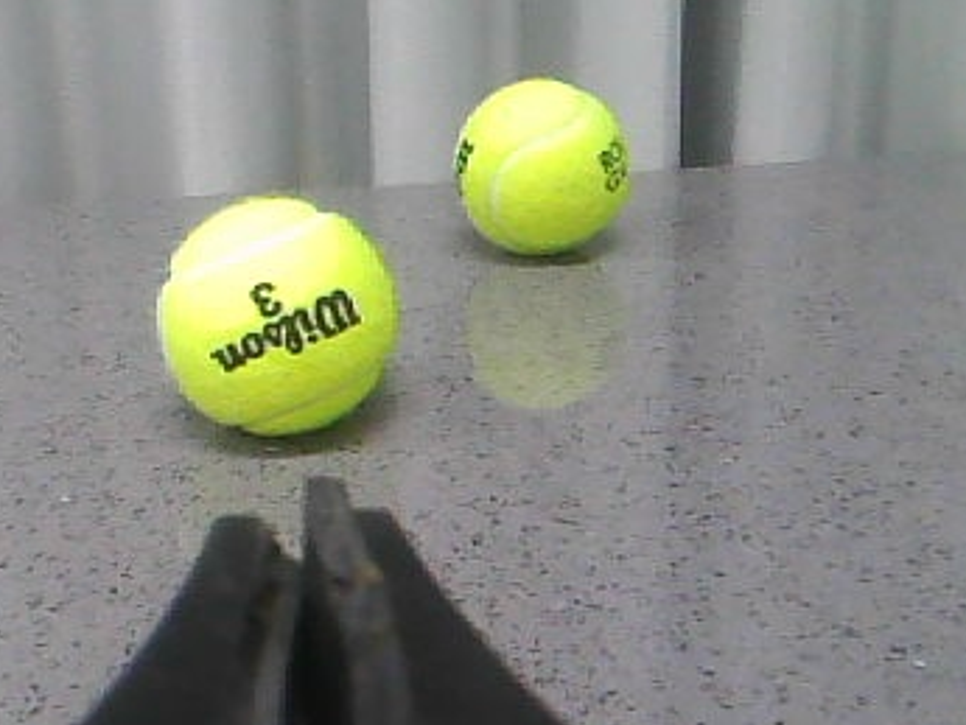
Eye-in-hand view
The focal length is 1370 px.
Q: Is the width of the Wilson tennis ball at (539, 149) above 4 cm? Answer in JSON.
A: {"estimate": true}
